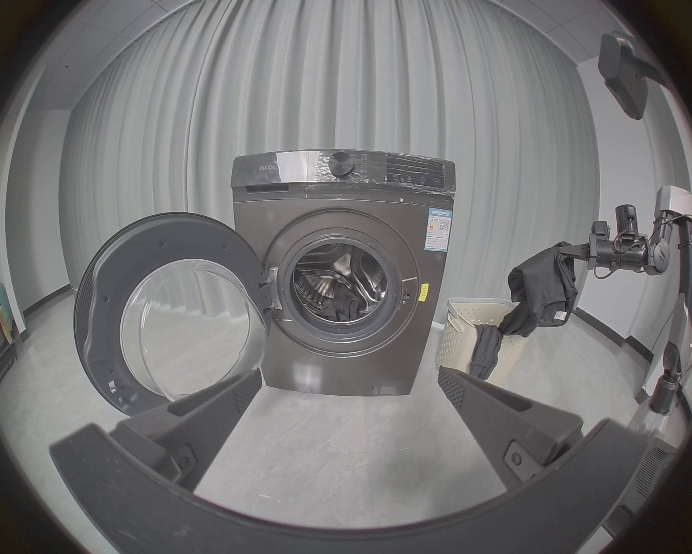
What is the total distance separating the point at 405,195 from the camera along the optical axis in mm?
424

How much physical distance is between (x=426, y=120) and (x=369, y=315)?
1051 millimetres

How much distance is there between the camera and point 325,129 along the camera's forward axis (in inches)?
31.79

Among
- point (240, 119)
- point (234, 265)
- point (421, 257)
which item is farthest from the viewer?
point (240, 119)

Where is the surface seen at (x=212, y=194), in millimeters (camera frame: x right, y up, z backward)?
(-769, 472, -885)

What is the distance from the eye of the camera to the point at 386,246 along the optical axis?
18.96 inches

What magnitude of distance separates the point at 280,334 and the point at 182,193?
3.465ft

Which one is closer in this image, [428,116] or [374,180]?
[374,180]

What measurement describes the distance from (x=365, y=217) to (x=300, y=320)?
0.360 meters

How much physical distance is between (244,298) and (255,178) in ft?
0.975

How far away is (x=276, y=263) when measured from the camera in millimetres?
510

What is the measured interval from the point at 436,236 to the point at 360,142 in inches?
26.97

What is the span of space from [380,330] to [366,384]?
0.253m

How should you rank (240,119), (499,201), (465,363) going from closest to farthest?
(465,363) < (240,119) < (499,201)

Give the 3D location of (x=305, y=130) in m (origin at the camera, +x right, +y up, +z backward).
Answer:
(-0.212, 0.757, -0.812)

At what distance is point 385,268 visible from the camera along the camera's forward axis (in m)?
0.496

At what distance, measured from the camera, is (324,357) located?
600mm

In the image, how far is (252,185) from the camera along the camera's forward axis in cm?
41.8

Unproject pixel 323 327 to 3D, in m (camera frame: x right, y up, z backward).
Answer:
(-0.073, -0.170, -0.607)

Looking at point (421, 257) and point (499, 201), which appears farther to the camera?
point (499, 201)

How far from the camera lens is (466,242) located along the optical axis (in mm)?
1027

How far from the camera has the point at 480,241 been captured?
3.272 ft

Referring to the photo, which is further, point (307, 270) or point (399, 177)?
point (307, 270)
